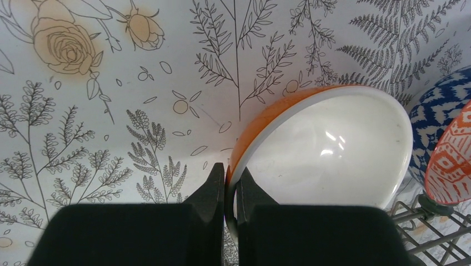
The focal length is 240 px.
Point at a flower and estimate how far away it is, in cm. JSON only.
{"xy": [64, 48], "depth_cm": 11.9}
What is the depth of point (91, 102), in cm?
13.4
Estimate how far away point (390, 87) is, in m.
0.193
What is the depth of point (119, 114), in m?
0.141
